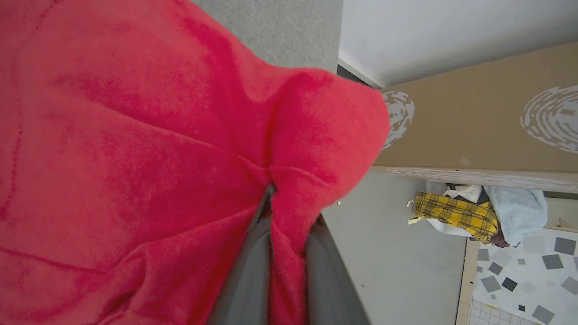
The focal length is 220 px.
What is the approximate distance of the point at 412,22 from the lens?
47.1cm

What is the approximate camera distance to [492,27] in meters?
0.430

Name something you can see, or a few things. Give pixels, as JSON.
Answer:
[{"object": "shorts", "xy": [158, 135]}]

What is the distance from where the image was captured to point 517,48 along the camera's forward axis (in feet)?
1.500

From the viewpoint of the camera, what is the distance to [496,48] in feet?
1.538

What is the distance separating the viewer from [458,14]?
0.425 metres
